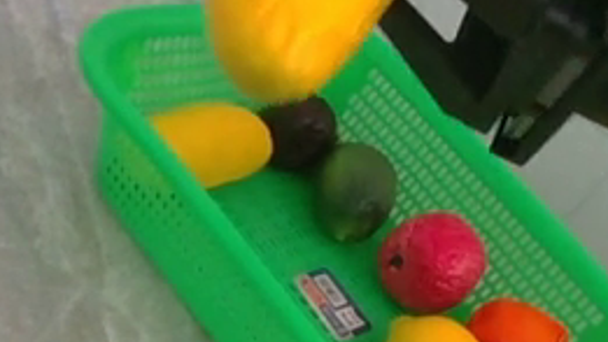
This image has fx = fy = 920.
1. Is the red fruit located at column 432, row 259 less than 3 cm in width? Yes or no?
No
2. Which way, left or right, should the green basket located at column 236, row 247 be dragged across the image to reach the red fruit located at column 432, row 259?
Right
